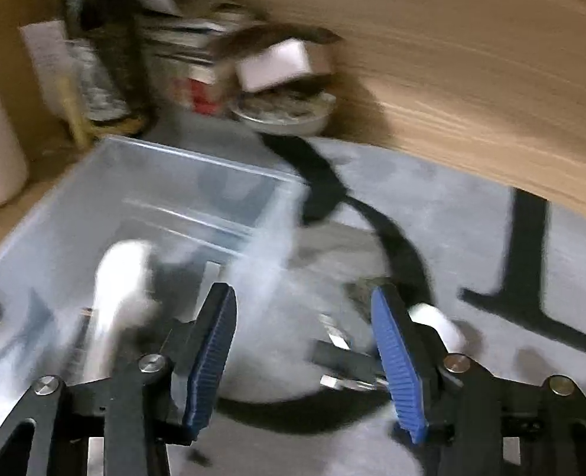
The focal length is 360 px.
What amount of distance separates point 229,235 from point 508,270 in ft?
0.742

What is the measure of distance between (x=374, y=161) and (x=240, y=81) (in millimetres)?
164

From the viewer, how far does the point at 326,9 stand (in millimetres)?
327

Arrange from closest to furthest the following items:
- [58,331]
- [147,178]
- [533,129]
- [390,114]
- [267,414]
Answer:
[267,414]
[58,331]
[147,178]
[533,129]
[390,114]

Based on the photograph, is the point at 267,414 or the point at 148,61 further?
the point at 148,61

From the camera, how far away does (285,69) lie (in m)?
0.322

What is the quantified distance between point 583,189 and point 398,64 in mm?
253

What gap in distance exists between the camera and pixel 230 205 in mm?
261

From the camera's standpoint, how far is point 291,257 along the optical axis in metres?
0.276

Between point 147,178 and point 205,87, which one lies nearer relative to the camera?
point 147,178

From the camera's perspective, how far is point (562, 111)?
0.901 ft

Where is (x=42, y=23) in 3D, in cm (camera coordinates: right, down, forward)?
(-30.2, -24.5, 30.1)

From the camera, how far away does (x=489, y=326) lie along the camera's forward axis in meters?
0.229

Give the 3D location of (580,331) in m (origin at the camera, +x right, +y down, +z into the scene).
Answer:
(0.221, 0.078, 0.213)

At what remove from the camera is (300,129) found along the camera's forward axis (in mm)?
344

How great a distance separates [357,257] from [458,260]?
8.1cm

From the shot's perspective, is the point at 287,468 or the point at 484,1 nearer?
the point at 287,468

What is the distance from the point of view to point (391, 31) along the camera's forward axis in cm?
31.4

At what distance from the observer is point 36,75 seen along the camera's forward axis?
1.188 feet

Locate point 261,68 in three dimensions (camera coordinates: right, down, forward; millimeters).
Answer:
(-31, -165, 330)

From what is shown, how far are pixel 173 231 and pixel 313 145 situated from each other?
15.6 cm

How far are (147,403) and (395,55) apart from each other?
370 millimetres

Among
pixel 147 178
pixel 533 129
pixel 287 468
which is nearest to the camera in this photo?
pixel 287 468
